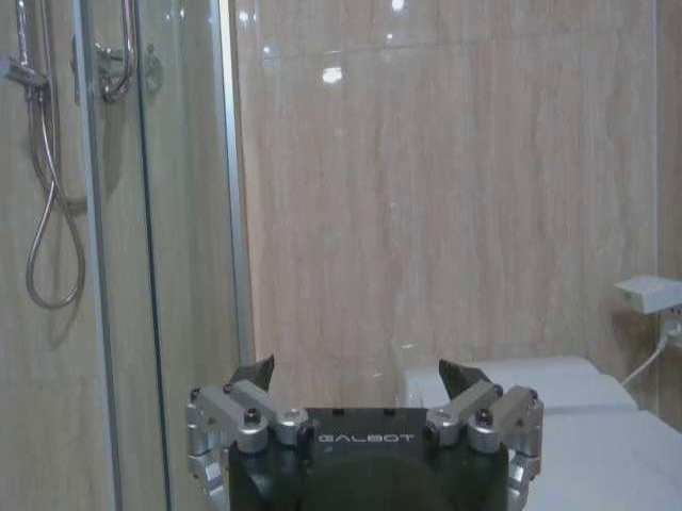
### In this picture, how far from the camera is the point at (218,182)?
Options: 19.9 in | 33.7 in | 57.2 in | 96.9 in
33.7 in

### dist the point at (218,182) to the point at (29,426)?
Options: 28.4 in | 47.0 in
28.4 in

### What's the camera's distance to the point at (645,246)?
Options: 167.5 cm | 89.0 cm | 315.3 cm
89.0 cm

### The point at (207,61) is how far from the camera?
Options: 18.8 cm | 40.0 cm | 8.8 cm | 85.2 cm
85.2 cm

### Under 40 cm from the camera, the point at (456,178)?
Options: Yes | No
No

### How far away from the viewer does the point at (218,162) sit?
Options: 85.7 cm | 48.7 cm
85.7 cm

